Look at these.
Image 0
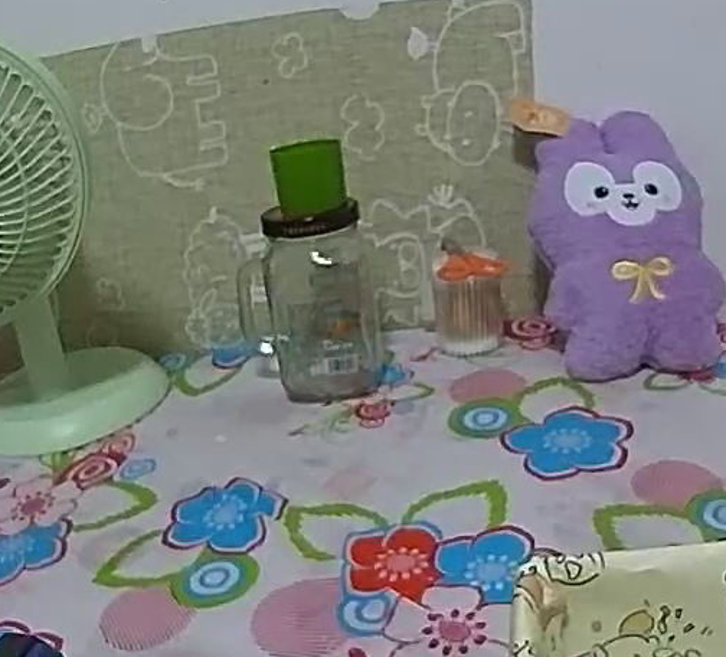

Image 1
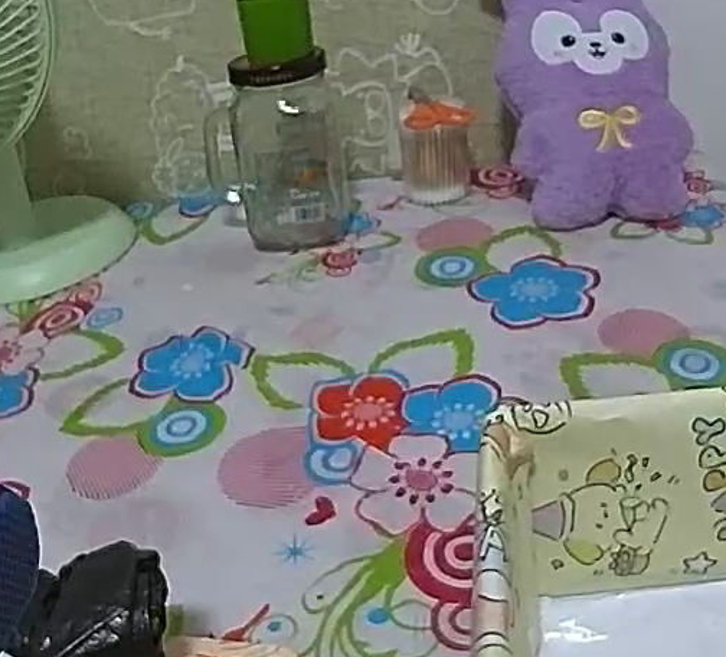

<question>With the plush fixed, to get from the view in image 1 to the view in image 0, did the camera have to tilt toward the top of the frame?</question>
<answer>yes</answer>
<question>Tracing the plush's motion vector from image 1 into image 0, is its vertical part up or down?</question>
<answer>down</answer>
